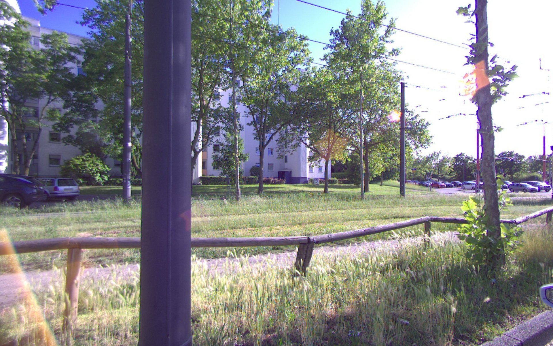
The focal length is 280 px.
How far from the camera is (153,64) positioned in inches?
71.1

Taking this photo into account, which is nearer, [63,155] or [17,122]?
[17,122]

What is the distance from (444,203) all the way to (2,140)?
133 feet

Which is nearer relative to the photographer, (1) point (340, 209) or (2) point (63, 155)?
(1) point (340, 209)

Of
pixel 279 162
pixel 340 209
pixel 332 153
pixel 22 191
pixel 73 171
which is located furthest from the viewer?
pixel 279 162

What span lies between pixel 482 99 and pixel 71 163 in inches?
1490

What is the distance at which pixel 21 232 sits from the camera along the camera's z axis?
6295 millimetres

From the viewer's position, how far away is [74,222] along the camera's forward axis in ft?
27.1

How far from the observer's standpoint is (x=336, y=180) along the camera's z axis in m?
56.5

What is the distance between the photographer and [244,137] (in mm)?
50012

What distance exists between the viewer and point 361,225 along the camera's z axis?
802 cm

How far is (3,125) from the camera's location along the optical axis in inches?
1160

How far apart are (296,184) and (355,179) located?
12991 mm

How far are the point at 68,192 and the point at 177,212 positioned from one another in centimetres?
1173

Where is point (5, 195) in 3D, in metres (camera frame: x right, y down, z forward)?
(-12.59, 0.91, 13.07)

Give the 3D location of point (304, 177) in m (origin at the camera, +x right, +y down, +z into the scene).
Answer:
(4.87, 0.43, 52.46)

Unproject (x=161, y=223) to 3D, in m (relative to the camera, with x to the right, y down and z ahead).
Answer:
(-3.11, 1.23, 7.55)

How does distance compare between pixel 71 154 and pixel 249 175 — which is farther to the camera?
pixel 249 175

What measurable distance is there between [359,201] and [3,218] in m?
14.2

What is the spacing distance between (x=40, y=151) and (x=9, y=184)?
1043 inches

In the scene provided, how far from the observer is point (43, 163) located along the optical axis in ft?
112

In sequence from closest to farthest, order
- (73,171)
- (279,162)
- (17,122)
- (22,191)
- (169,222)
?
1. (169,222)
2. (22,191)
3. (17,122)
4. (73,171)
5. (279,162)

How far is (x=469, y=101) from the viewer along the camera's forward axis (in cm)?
456
